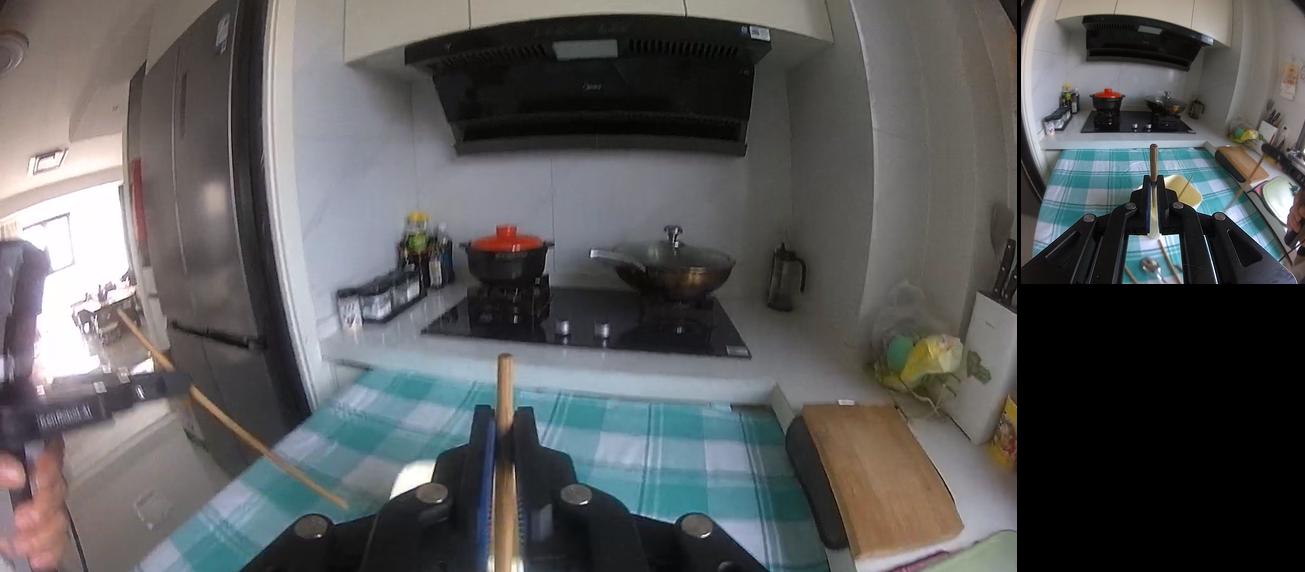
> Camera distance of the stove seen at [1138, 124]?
approximately 90.2 cm
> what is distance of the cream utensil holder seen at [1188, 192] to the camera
approximately 39.3 cm
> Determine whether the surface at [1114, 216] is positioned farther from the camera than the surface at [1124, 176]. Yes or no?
no
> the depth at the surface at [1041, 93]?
approximately 48.8 cm
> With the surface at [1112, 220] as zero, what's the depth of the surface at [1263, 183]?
approximately 46.5 cm
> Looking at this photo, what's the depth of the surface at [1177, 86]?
approximately 123.1 cm
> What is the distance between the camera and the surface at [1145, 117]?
approximately 105.3 cm
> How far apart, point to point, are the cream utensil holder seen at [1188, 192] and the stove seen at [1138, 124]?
approximately 62.8 cm
